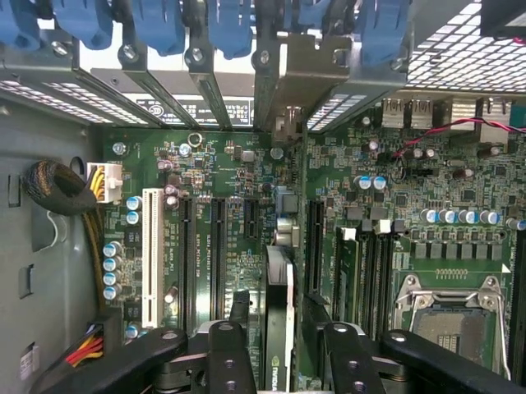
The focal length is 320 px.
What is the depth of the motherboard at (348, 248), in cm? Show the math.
Actual size ~ 26.9 cm
Opposite edges: (109, 250), (516, 248)
Size in pixels = sqrt((516 - 109)**2 + (250 - 248)**2) = 407 px
Depth = focal length * actual size / size in pixels = 320 * 26.9 / 407 = 21.1 cm
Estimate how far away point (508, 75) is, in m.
0.146
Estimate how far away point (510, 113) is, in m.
0.199
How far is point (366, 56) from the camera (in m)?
0.093
